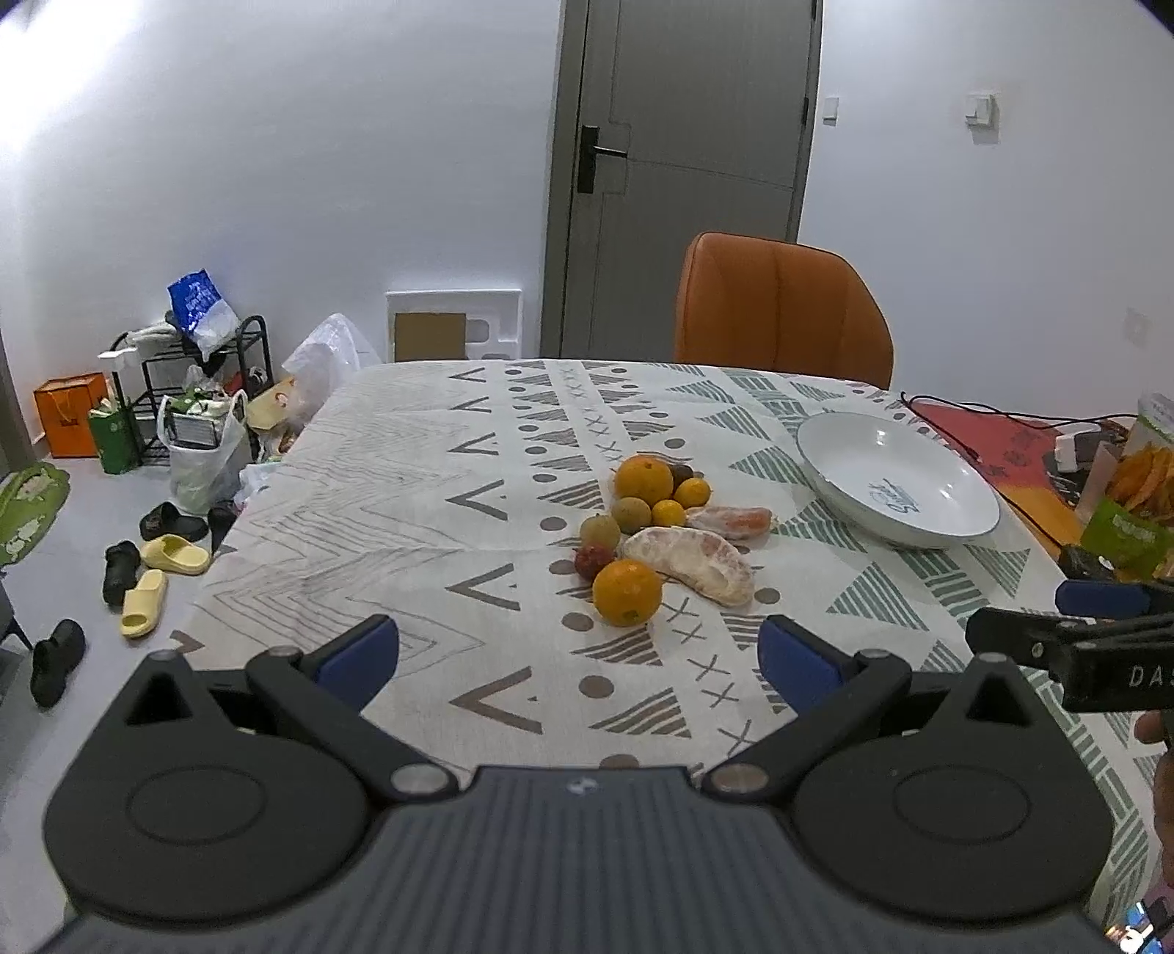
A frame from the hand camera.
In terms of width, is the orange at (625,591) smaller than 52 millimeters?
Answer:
yes
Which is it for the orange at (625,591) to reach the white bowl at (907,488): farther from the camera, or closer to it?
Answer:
farther
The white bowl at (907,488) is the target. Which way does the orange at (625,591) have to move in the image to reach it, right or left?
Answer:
right
